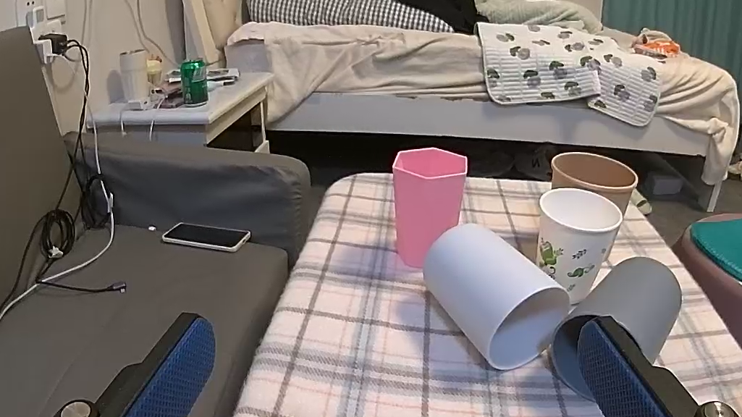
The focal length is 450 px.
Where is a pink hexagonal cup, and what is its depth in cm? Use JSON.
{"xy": [428, 203], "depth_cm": 37.1}
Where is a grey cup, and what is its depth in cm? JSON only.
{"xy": [636, 302], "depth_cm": 25.3}
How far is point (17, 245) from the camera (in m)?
0.57
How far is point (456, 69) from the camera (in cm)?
143.9
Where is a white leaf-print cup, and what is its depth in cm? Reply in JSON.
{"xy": [578, 240], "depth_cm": 32.0}
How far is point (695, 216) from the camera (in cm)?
156.5
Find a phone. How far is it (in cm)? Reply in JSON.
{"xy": [207, 237], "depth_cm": 77.5}
